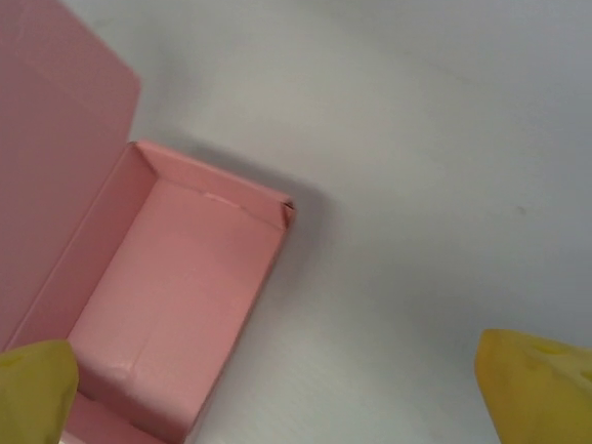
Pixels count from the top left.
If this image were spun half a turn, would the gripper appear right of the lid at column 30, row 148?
no
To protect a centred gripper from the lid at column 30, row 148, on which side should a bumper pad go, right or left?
left
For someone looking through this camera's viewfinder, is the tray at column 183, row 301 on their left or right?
left
